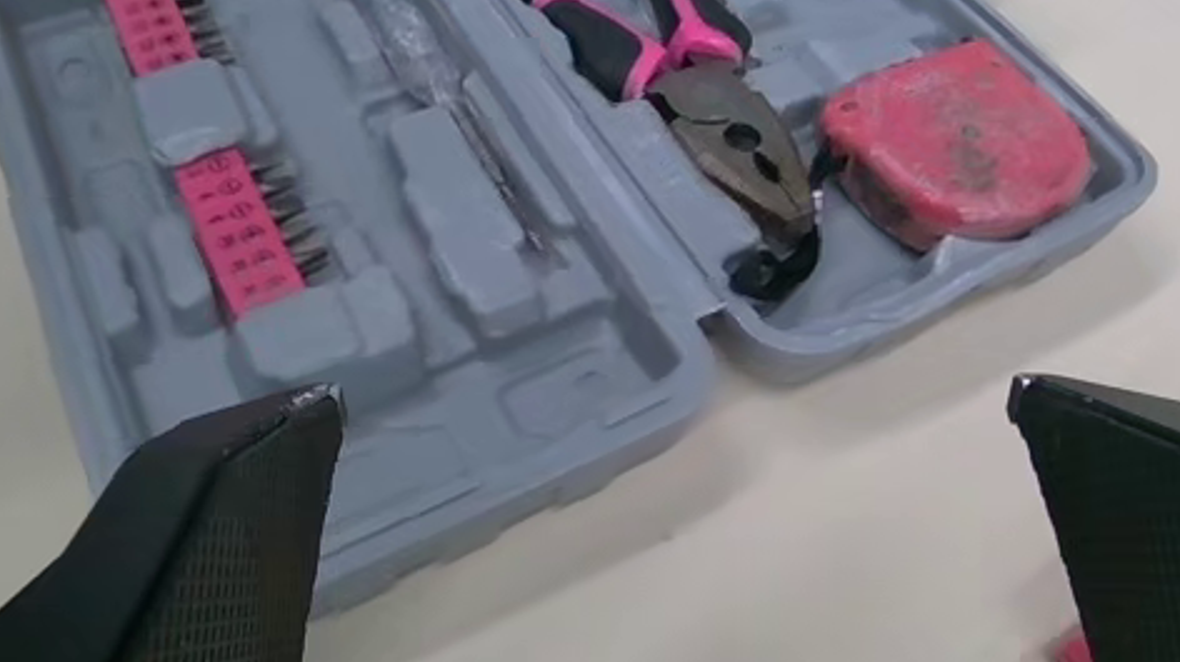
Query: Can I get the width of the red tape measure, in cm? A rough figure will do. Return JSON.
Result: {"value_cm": 6}
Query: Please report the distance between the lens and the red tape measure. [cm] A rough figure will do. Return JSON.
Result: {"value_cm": 24}
